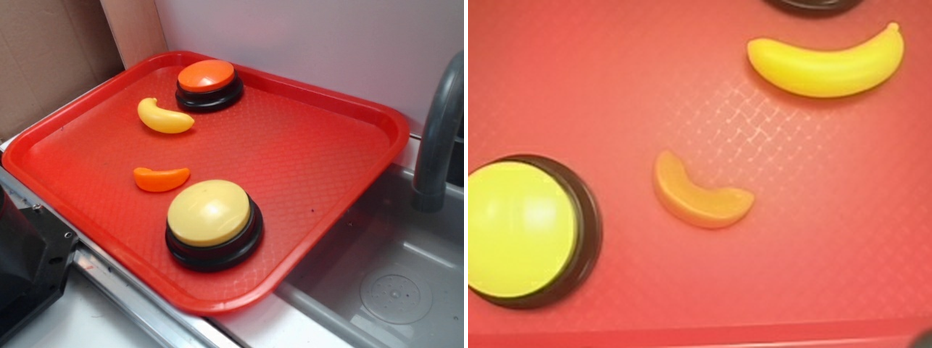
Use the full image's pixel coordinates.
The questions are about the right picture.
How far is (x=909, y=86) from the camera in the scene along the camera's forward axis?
0.30 meters

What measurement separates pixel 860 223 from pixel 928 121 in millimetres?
73

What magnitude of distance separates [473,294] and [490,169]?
76mm

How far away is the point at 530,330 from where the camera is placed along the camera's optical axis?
282mm

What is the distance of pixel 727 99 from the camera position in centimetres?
30.3

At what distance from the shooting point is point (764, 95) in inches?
11.92

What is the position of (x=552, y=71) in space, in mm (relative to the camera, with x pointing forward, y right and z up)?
(308, -87, 60)

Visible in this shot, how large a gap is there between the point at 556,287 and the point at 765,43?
17.5 cm

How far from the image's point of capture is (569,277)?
0.27 meters

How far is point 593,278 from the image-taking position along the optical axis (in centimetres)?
28.6

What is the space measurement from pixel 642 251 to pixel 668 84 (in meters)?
0.10

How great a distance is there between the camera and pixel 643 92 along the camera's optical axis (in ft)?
1.00

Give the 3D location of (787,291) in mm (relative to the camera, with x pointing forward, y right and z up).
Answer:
(282, 49, -66)

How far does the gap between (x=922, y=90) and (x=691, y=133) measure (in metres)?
0.14

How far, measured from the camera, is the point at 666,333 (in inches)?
10.98

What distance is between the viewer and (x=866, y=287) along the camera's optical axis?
282mm

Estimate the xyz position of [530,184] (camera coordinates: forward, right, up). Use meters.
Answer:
(0.263, -0.087, -0.005)

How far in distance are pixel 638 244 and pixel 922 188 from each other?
166 millimetres
